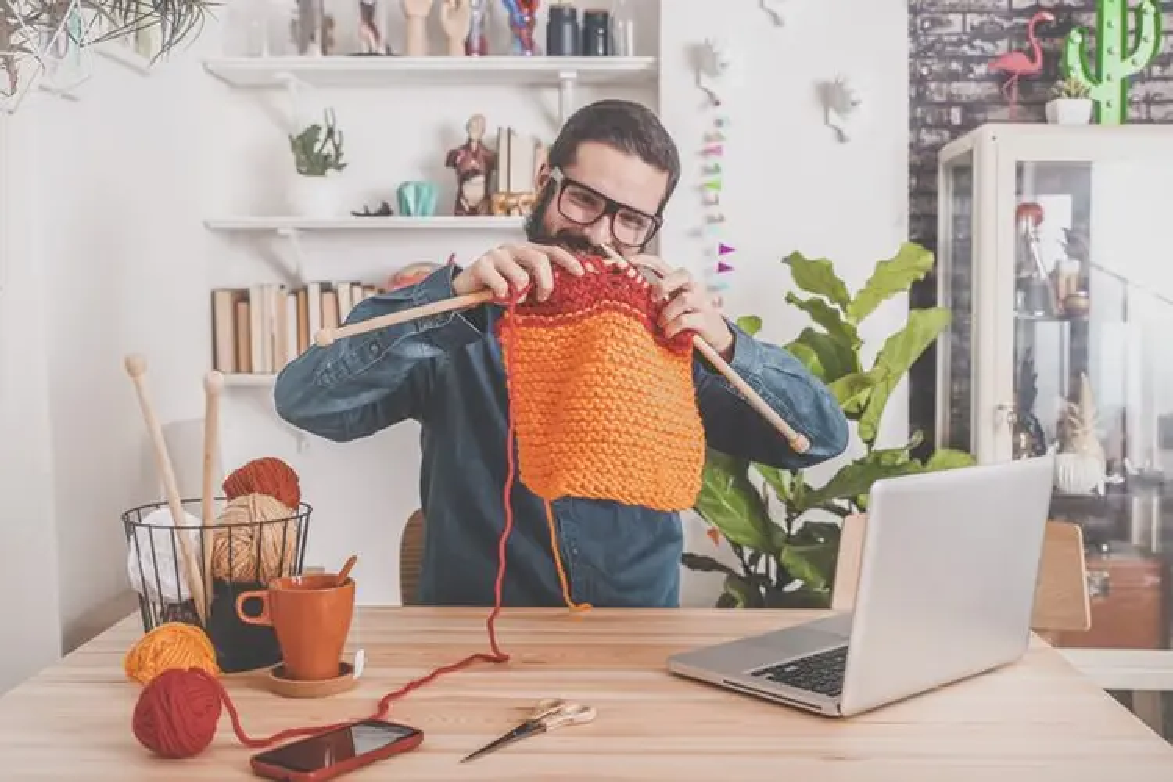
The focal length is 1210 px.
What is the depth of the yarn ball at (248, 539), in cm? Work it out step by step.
Edges: (253, 493), (253, 583)
Actual size parallel to the image plane ≈ 9.3 cm
Size in the image = 583 - 493 = 90 px
Distance from the camera = focal length * actual size / size in the image = 1210 * 9.3 / 90 = 125.0 cm
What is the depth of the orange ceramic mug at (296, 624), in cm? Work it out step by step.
Edges: (236, 609), (354, 609)
Actual size parallel to the image plane ≈ 11.2 cm
Size in the image = 354 - 236 = 118 px
Distance from the camera = focal length * actual size / size in the image = 1210 * 11.2 / 118 = 114.8 cm
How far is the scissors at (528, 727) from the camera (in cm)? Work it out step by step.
Edges: (461, 759), (596, 715)
Actual size parallel to the image plane ≈ 12.5 cm
Size in the image = sqrt((596 - 461)^2 + (759 - 715)^2) = 142 px
Distance from the camera = focal length * actual size / size in the image = 1210 * 12.5 / 142 = 106.5 cm
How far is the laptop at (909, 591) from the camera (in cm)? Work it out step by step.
Edges: (669, 666), (1043, 537)
Actual size parallel to the image plane ≈ 37.8 cm
Size in the image = sqrt((1043 - 669)^2 + (666 - 537)^2) = 396 px
Distance from the camera = focal length * actual size / size in the image = 1210 * 37.8 / 396 = 115.5 cm
